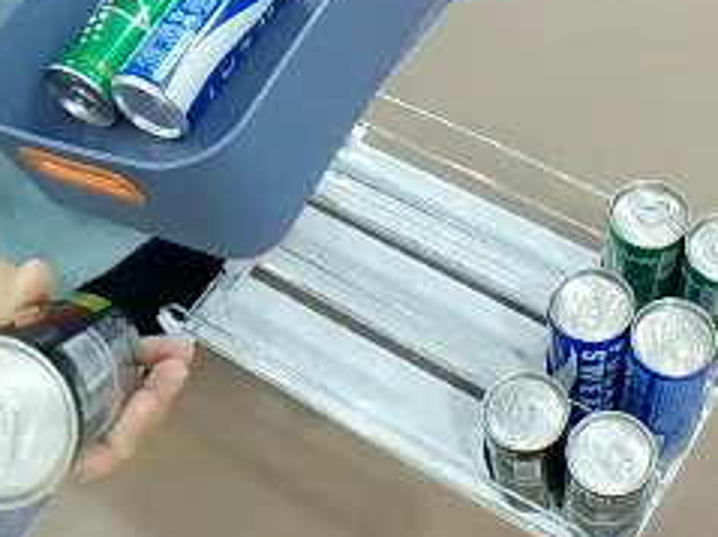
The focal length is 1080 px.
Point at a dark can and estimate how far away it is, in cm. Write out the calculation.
Position in the image: (524, 415)
Opposite edges: (485, 439), (563, 439)
Apparent span = 563 − 485 = 78 px
True span ≈ 4.5 cm
Distance = focal length × true span ÷ apparent span = 1080 × 4.5 ÷ 78 = 62.3 cm
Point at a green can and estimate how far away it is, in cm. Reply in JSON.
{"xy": [82, 76], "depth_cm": 59.4}
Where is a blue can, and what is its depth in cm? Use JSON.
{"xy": [181, 67], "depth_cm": 58.9}
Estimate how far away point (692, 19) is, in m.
0.911
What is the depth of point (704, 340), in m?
0.615
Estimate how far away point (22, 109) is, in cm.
60.5
